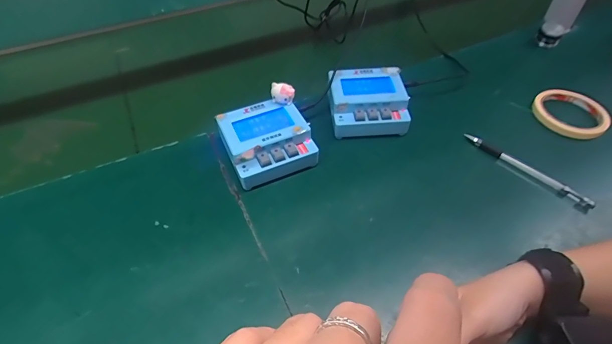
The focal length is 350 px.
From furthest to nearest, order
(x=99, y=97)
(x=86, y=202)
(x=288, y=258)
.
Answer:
(x=99, y=97) → (x=86, y=202) → (x=288, y=258)

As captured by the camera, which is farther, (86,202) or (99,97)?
(99,97)

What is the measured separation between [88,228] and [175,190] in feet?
0.334

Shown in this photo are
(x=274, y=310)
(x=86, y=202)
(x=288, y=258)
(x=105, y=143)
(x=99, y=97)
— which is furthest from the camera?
(x=99, y=97)

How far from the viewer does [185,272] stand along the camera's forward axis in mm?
357

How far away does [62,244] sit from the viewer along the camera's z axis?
38.1 cm

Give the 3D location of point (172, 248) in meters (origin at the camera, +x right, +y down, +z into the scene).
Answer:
(-0.145, 0.083, 0.374)

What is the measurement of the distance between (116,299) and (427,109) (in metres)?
0.496

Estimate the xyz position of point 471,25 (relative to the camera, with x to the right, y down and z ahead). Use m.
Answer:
(0.455, -0.402, 0.953)

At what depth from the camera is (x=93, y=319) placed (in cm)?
32.5

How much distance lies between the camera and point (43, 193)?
0.423m

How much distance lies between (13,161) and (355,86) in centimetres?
48.2

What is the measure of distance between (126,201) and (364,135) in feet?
1.022

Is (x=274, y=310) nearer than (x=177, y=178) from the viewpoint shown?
Yes

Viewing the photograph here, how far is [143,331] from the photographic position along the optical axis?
12.54 inches

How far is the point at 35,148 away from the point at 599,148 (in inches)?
34.80

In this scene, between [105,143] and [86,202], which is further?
[105,143]

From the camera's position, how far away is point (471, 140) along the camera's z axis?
0.470 meters

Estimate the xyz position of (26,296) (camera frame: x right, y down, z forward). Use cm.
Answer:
(-28.0, 12.4, 34.7)

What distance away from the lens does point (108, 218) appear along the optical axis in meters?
0.400

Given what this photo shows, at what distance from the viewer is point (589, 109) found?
506 millimetres

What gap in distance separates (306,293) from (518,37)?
624mm

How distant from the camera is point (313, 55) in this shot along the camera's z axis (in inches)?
26.35
